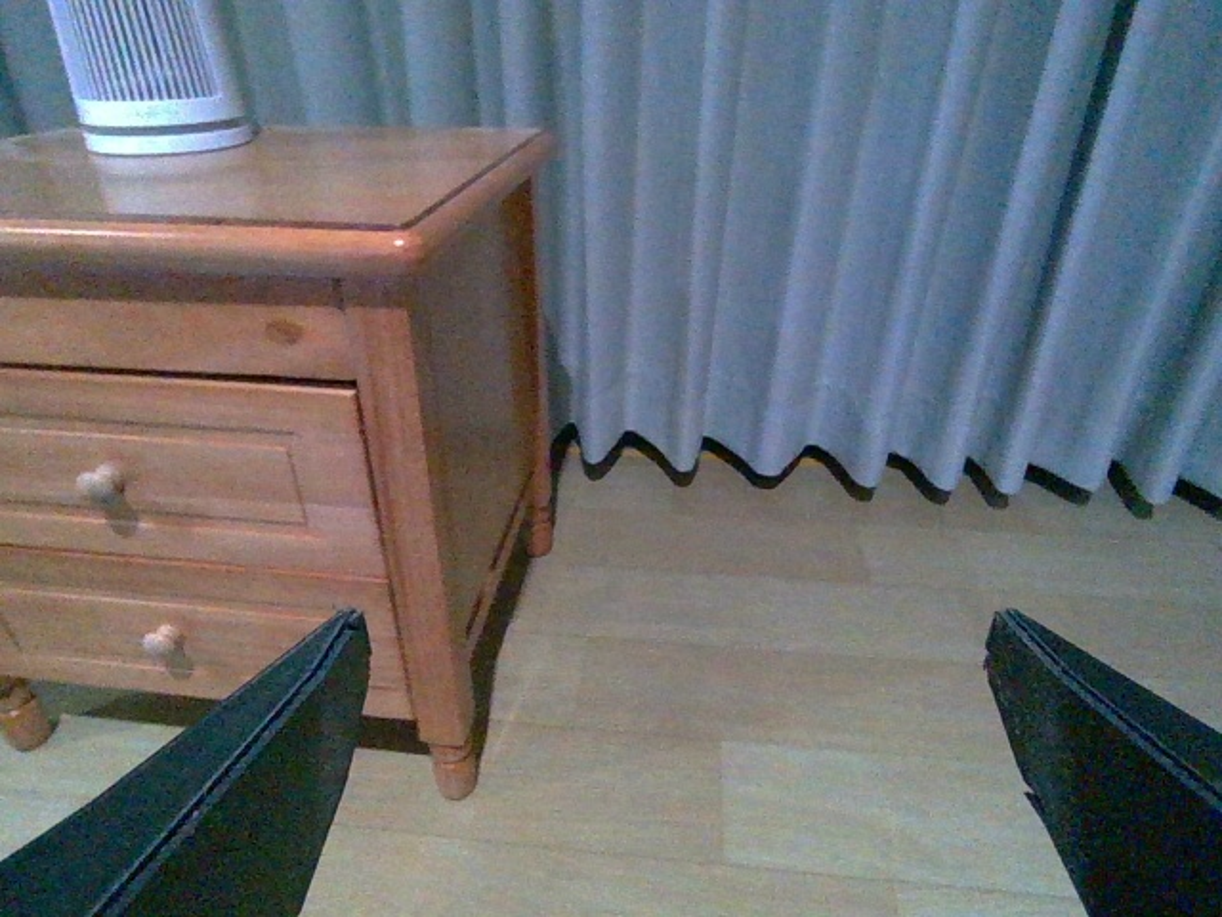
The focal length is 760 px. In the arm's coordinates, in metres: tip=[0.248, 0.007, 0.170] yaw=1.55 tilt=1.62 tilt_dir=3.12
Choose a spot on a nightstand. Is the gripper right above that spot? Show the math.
Nightstand: pixel (442, 383)
Spot straight below the gripper: below the picture
Error right in the picture ≈ -0.120 m
Error up in the picture ≈ 0.377 m
Picture right, in the arm's axes = (cos(yaw), sin(yaw)) = (cos(1.55), sin(1.55)) = (0.021, 1.000)
Picture up, in the arm's axes = (-sin(yaw), cos(yaw)) = (-1.000, 0.021)
Move = error right × picture right + error up × picture up = -0.120 × (0.021, 1.000) + 0.377 × (-1.000, 0.021) = (-0.380, -0.112) m
New position = tip + move = (0.248, 0.007) + (-0.380, -0.112) = (-0.132, -0.105) m
Distance to move = √((-0.380)² + (-0.112)²) = 0.396 m
Lined up (within 0.02 m)? 0.396 ≥ 0.02, so no
